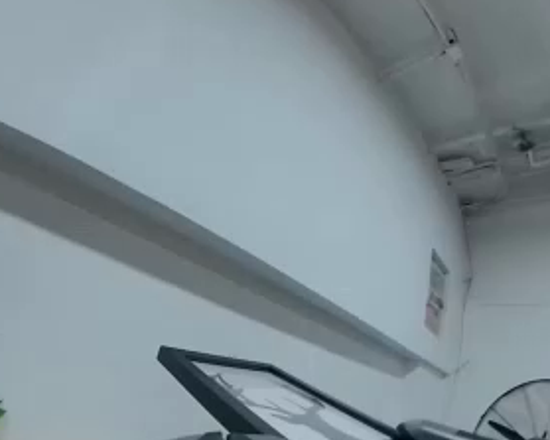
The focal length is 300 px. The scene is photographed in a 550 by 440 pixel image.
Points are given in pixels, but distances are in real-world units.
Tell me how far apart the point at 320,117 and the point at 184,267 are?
0.95m

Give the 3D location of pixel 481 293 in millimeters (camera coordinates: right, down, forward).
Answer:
(2135, 644, 2756)

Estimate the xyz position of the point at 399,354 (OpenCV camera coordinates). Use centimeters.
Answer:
(90.9, 90.7, 192.9)

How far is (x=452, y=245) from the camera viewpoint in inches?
104.87

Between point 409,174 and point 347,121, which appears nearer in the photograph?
point 347,121

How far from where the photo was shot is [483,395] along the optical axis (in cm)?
217.0

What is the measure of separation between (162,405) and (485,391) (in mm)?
2846

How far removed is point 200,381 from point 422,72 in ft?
8.07

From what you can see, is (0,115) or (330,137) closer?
(0,115)

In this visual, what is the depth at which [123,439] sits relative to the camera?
671mm

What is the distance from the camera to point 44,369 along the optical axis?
585 mm

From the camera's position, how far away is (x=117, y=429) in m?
0.67

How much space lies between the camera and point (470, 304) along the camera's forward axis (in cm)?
275.9

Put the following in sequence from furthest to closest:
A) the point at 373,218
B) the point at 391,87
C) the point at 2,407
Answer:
the point at 391,87 > the point at 373,218 > the point at 2,407

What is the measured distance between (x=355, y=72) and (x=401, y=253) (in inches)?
44.80

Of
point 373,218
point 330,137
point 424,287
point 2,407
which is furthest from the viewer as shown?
point 424,287

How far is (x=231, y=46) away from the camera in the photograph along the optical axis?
1120mm

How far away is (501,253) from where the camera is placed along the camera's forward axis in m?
2.85

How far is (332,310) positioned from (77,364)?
42.64 inches

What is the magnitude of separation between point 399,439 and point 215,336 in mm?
892

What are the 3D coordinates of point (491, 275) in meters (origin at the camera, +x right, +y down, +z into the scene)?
(2.257, 0.466, 2.795)

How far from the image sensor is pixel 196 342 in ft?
3.04
